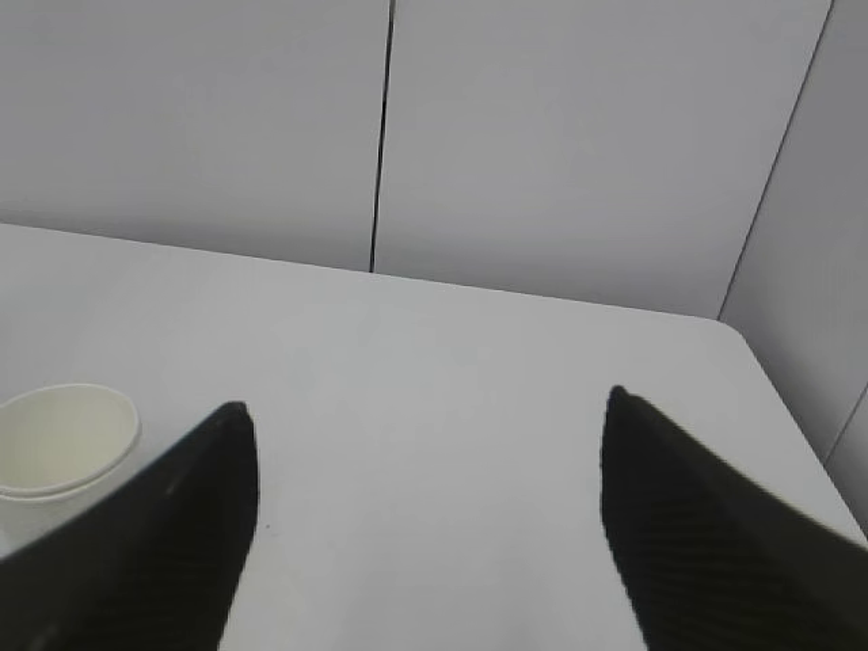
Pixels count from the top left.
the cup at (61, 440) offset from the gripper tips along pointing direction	19 centimeters
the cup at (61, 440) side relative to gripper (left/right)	Left
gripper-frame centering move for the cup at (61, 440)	Left by 19 centimeters, down by 14 centimeters
